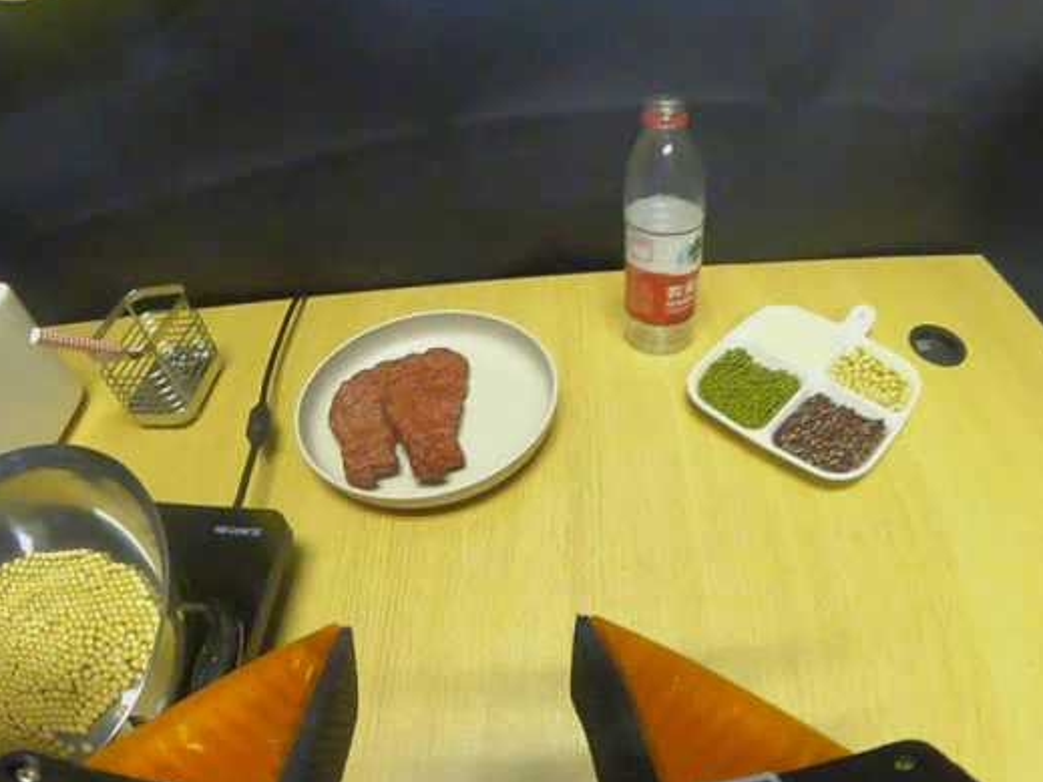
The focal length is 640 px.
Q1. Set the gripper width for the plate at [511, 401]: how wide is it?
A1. around 8.2 inches

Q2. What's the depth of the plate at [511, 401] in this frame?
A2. around 19.7 inches

